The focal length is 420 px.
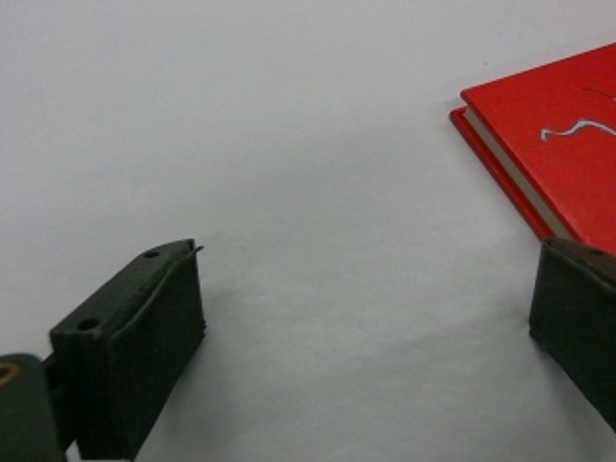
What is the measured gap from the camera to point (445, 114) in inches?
5.17

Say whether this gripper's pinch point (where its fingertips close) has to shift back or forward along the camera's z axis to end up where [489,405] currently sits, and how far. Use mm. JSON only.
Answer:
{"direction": "back", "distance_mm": 23}

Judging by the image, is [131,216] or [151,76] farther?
[151,76]

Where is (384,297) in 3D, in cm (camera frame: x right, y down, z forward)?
(1.9, 1.7, 10.4)

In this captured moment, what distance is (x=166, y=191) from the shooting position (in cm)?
12.3

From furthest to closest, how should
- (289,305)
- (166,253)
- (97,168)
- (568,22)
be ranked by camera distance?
(568,22) > (97,168) > (289,305) > (166,253)

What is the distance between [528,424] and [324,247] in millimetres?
62

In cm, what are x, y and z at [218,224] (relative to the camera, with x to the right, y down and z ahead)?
(-2.4, -0.2, 11.7)

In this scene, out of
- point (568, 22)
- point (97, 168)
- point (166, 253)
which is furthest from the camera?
point (568, 22)

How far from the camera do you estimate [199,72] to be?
5.78 inches

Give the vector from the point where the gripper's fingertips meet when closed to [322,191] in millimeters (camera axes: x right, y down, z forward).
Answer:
(-13, -19, 7)

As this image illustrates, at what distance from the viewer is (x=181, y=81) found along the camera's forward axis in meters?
0.145

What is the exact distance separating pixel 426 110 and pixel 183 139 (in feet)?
0.253

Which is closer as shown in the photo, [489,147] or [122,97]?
[489,147]

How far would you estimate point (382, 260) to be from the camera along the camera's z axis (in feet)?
0.355

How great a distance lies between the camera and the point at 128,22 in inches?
6.40

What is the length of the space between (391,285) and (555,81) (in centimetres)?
8.0

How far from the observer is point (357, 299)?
10.4 centimetres

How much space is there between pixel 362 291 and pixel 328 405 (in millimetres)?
28

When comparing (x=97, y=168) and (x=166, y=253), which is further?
(x=97, y=168)

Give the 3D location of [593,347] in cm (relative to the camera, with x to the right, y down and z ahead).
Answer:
(4.9, 2.0, 6.7)

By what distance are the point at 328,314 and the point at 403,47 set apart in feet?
0.335

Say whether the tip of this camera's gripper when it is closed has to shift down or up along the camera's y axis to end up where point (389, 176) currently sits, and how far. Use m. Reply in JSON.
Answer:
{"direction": "up", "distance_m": 0.024}

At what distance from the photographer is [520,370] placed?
0.304 ft

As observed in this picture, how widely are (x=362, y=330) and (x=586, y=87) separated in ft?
0.321

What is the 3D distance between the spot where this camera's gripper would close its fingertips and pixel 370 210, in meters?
0.014

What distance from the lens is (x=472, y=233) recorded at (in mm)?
110
